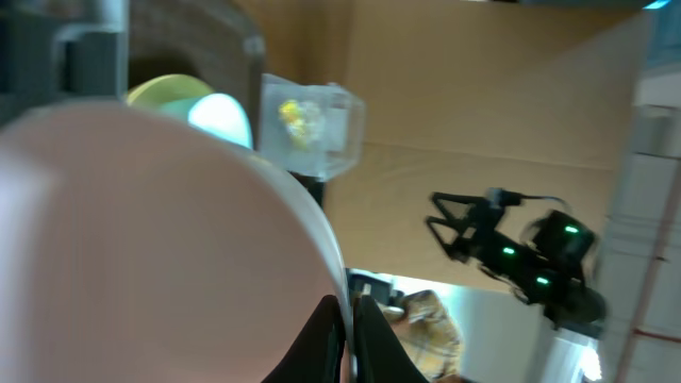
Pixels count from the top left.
What distance is there between pixel [196, 68] and pixel [388, 71]? Give it in m. 0.758
What's the distance to pixel [196, 68] from the camera position? Give it in m. 0.331
What is the depth value of pixel [407, 236]? Give it in m. 1.087
What's the depth of pixel [593, 147] in this frame? Give it in m. 0.916
depth from camera for pixel [505, 329]
Give it in m. 2.860
Checking: how far is pixel [388, 71] from my camera right now? Give it in m. 0.999
